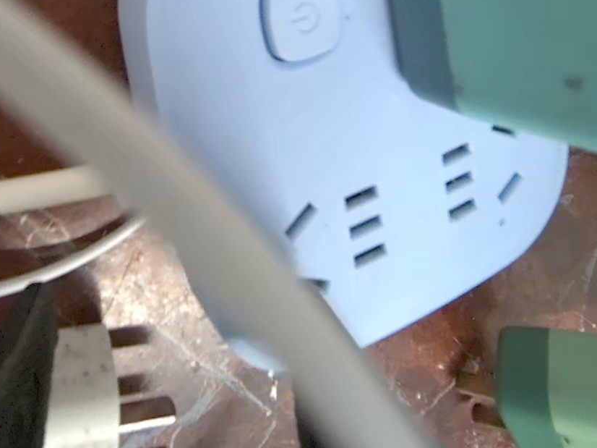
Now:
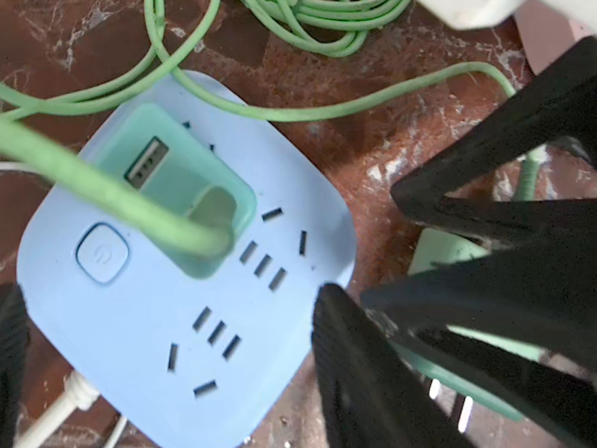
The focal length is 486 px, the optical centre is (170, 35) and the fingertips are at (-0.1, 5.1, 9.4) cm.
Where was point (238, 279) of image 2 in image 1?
[427, 176]
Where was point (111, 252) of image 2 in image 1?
[318, 23]
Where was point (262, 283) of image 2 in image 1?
[446, 201]
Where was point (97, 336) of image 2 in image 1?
[230, 124]
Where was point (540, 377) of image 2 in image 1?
out of view
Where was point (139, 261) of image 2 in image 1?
[343, 61]
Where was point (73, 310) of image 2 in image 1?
[218, 67]
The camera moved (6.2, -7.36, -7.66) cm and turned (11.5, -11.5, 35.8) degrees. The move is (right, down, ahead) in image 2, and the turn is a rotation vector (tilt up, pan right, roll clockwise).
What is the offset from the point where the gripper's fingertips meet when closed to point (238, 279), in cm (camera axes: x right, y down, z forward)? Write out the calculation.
Match in image 1: (427, 176)
Lens distortion: small
With the camera's turn undone = (427, 176) rotated by (-11.5, 11.5, -35.8) degrees = (658, 58)
Shift in x = 658 − 238 = 420 px
Pixels from centre = 658 − 170 = 488 px
Depth = (focal length × move right − pixels from centre × move ahead) ÷ shift = (486 × 6.2 − 488 × (-7.66)) ÷ 420 = (3013.2 − (-3738.08)) ÷ 420 = 6751.28 ÷ 420 = 16.1 cm
Right of the camera ≈ 2.3 cm
Down from the camera ≈ 7.6 cm
Offset = (right, down, depth) − fingertips = (2.3, 7.6, 16.1) − (-0.1, 5.1, 9.4) = (2.4, 2.5, 6.7) cm
Between the fingers? no
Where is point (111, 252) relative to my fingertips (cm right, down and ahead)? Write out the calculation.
Match in image 1: (318, 23)
Lens distortion: small
With the camera's turn undone = (318, 23) rotated by (-11.5, 11.5, -35.8) degrees = (418, -5)
Shift in x = 418 − 111 = 307 px
Pixels from centre = 418 − 170 = 248 px
Depth = (focal length × move right − pixels from centre × move ahead) ÷ shift = (486 × 6.2 − 248 × (-7.66)) ÷ 307 = (3013.2 − (-1899.68)) ÷ 307 = 4912.88 ÷ 307 = 16.0 cm
Right of the camera ≈ -1.9 cm
Down from the camera ≈ 6.7 cm
Offset = (right, down, depth) − fingertips = (-1.9, 6.7, 16.0) − (-0.1, 5.1, 9.4) = (-1.8, 1.6, 6.6) cm
Between the fingers? no
